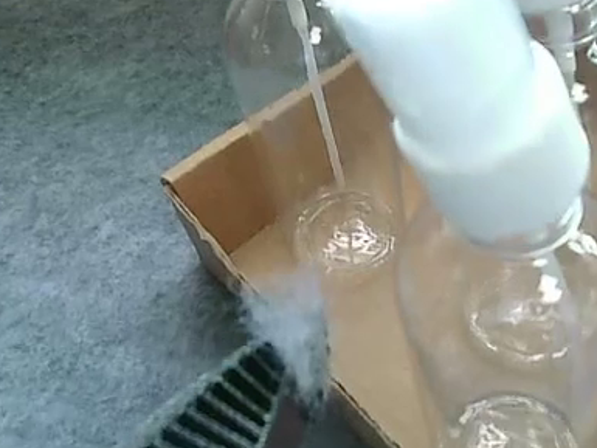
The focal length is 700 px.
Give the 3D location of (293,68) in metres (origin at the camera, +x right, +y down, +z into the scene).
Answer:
(-0.001, -0.040, 0.179)

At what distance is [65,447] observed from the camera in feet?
0.704

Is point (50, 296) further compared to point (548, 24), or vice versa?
point (50, 296)

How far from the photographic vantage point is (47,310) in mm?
252

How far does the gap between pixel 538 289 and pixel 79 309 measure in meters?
0.183

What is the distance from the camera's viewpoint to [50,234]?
0.277 metres

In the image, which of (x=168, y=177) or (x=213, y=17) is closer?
(x=168, y=177)

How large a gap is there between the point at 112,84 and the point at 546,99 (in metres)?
0.285

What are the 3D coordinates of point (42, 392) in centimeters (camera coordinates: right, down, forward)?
(-8.1, 5.4, 23.0)

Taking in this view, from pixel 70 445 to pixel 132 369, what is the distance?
1.10 inches

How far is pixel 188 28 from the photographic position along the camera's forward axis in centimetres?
35.5

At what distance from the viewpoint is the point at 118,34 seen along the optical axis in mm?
365

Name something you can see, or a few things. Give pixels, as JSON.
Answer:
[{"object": "cardboard wall", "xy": [362, 399]}]

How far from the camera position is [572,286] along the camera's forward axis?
0.107 meters

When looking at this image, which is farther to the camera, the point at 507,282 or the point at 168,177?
the point at 168,177

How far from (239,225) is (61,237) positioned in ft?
0.249

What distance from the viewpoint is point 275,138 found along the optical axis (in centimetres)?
19.9

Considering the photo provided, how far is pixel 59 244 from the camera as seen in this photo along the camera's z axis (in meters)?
0.273
